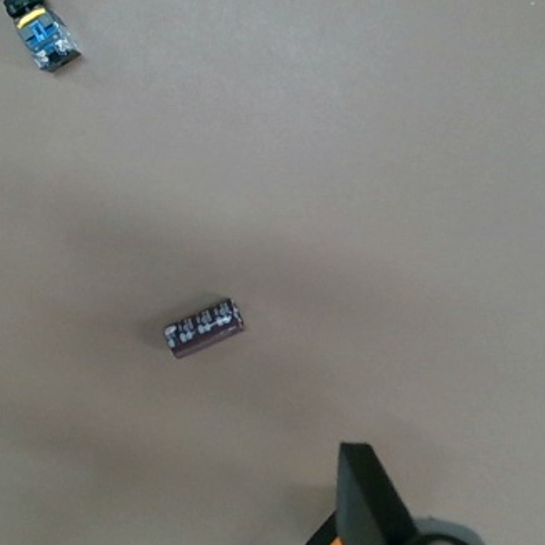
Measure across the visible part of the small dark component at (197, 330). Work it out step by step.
Real span ≈ 6.3 cm
Endpoints: (169, 344), (239, 312)
Span in the image = √((239 - 169)² + (344 - 312)²) = 77 px
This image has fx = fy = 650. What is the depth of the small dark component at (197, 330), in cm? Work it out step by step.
Depth = focal length × real span / span in the image = 650 × 6.3 / 77 = 53.2 cm
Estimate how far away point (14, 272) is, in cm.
55.1
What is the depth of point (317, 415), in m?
0.564
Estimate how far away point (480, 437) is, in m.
0.562
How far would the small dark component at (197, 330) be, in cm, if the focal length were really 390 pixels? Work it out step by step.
Depth = focal length × real span / span in the image = 390 × 6.3 / 77 = 31.9 cm
